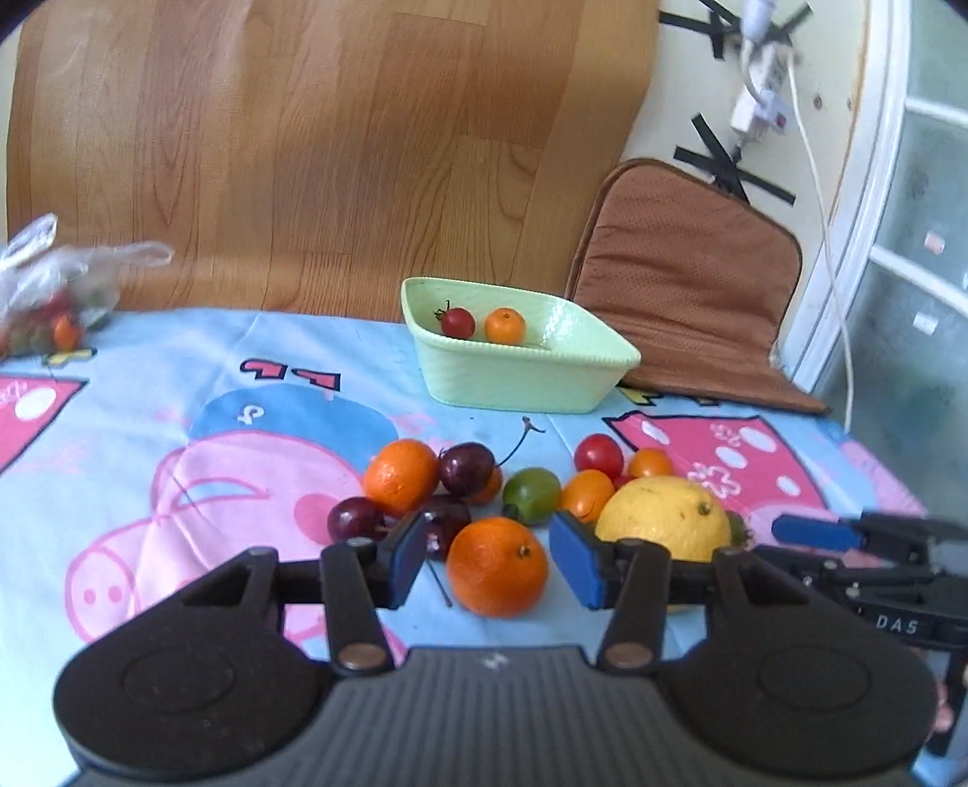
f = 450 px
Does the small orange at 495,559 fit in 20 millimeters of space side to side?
No.

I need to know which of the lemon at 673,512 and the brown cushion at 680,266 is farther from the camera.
The brown cushion.

